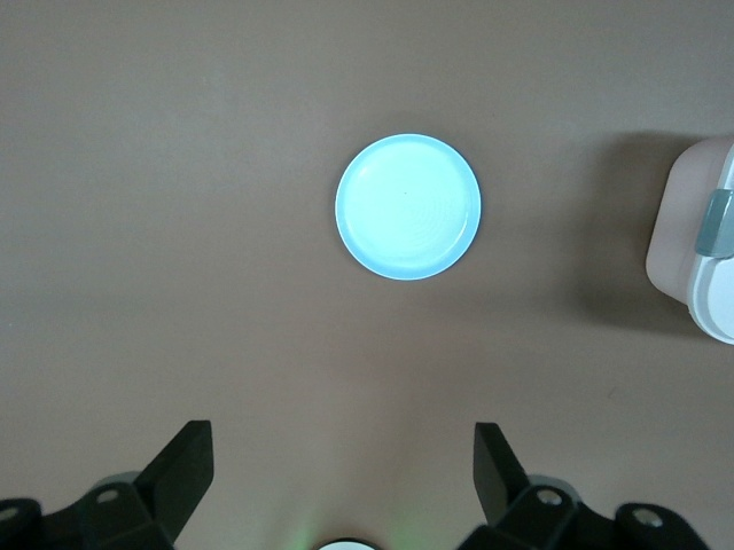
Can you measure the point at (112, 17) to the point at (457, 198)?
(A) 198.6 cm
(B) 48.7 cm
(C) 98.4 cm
B
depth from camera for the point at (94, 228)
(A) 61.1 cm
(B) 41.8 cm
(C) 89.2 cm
A
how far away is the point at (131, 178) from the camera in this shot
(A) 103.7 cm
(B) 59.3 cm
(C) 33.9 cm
B
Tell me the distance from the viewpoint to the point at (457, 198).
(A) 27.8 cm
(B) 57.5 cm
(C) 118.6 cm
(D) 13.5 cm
B
